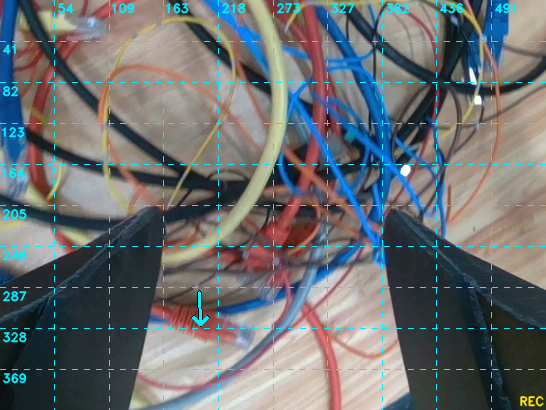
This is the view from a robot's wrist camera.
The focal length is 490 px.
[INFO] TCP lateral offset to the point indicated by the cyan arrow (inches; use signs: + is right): -1.5
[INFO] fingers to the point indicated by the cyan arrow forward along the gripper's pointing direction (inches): 0.6
